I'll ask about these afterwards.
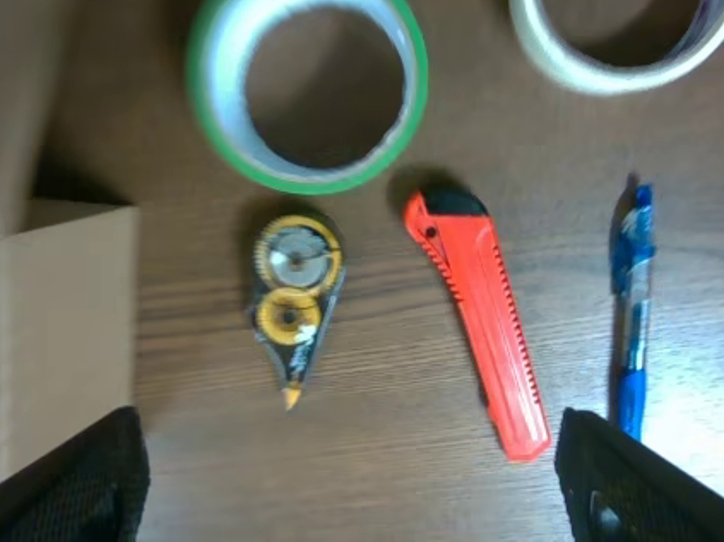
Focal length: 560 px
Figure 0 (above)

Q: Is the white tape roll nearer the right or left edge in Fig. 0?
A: right
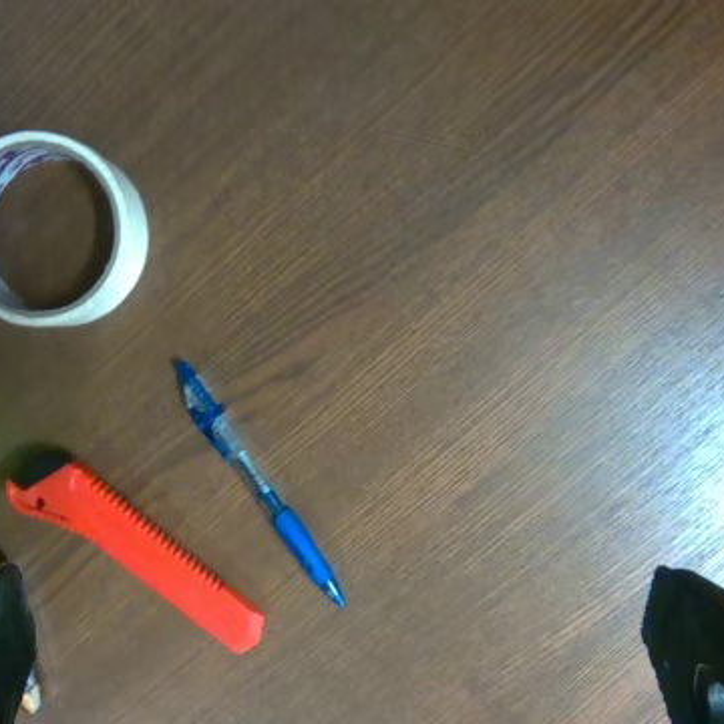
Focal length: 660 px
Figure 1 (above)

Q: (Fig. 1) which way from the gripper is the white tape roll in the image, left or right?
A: left
